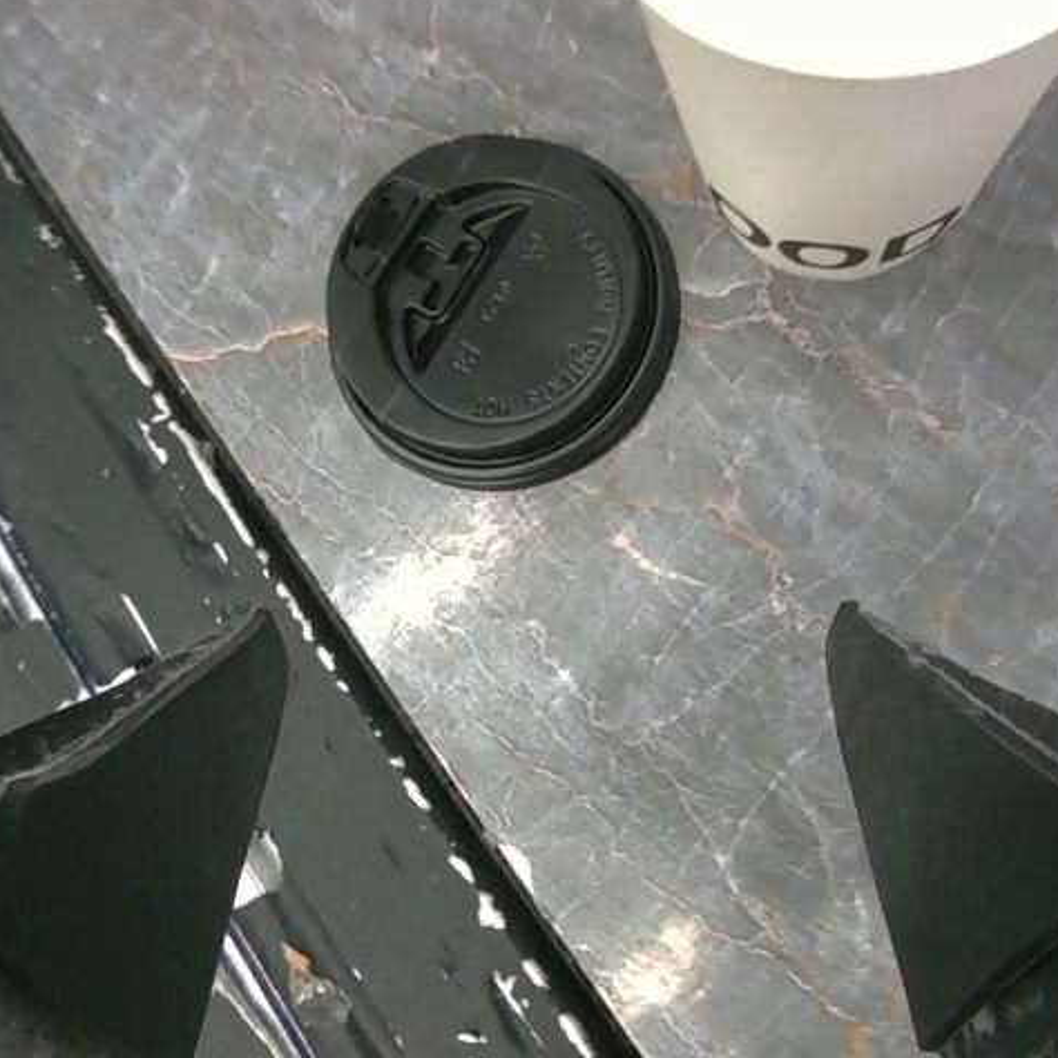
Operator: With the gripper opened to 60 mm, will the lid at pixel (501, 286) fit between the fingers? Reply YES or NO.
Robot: NO
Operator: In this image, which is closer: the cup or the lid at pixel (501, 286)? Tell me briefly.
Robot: The cup, I think.
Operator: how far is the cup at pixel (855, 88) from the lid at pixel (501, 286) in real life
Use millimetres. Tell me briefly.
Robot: roughly 116 mm
